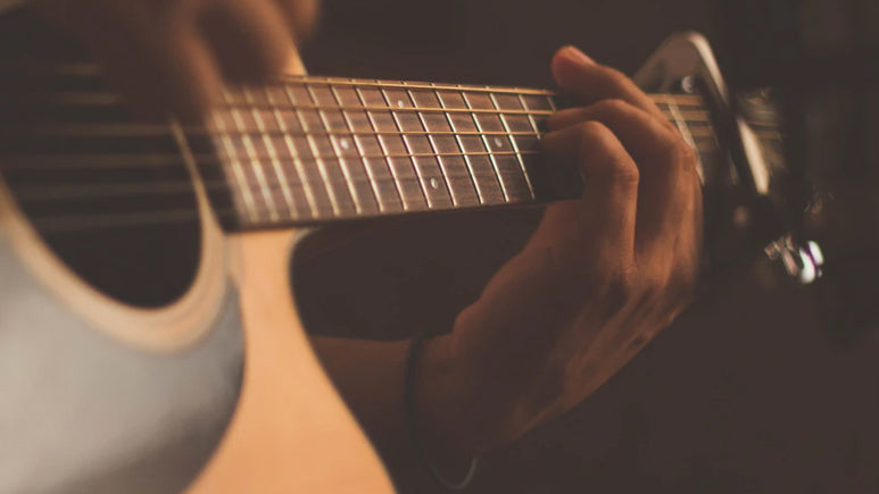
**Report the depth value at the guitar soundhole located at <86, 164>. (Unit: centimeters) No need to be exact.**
About 32 centimeters from the camera.

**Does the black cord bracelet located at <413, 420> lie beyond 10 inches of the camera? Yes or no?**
Yes

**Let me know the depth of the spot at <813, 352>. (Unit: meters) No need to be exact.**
Around 0.67 meters.

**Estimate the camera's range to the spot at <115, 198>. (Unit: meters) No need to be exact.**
0.33 meters from the camera.

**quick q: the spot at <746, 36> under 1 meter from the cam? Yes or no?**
Yes

